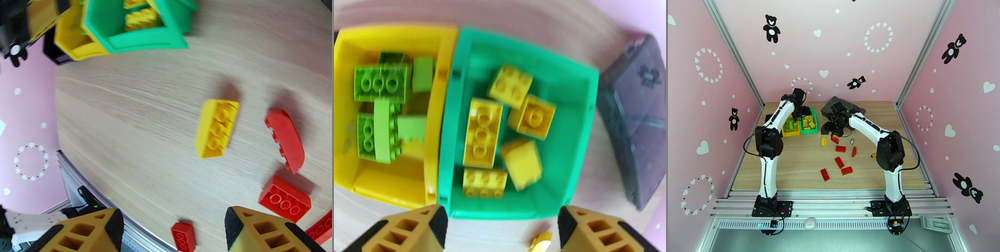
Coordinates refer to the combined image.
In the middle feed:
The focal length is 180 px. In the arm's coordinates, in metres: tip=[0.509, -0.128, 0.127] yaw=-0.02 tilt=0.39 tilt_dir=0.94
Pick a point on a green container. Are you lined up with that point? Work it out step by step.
Green container: at (452, 124)
Going straight down, the gripper lands at: (482, 163)
Gap right in the image ≈ -0.027 m
Gap up in the image ≈ 0.047 m
Image right, in the arm's axes = (cos(yaw), sin(yaw)) = (cos(-0.02), sin(-0.02)) = (1.000, -0.020)
Image up, in the arm's axes = (-sin(yaw), cos(yaw)) = (0.020, 1.000)
Move = gap right · image right + gap up · image up = -0.027 · (1.000, -0.020) + 0.047 · (0.020, 1.000) = (-0.026, 0.048) m
Goal = tip + move = (0.509, -0.128) + (-0.026, 0.048) = (0.483, -0.080) m
Length of the move = √((-0.026)² + 0.048²) = 0.055 m
Lined up (within 0.02 m)? 0.055 ≥ 0.02, so no
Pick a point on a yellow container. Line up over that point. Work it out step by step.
Yellow container: at (434, 166)
Going straight down, the gripper lands at: (482, 163)
Gap right in the image ≈ -0.041 m
Gap up in the image ≈ 0.018 m
Image right, in the arm's axes = (cos(yaw), sin(yaw)) = (cos(-0.02), sin(-0.02)) = (1.000, -0.020)
Image up, in the arm's axes = (-sin(yaw), cos(yaw)) = (0.020, 1.000)
Move = gap right · image right + gap up · image up = -0.041 · (1.000, -0.020) + 0.018 · (0.020, 1.000) = (-0.041, 0.019) m
Goal = tip + move = (0.509, -0.128) + (-0.041, 0.019) = (0.468, -0.109) m
Length of the move = √((-0.041)² + 0.019²) = 0.045 m
Lined up before moving (within 0.02 m)? 0.045 ≥ 0.02, so no
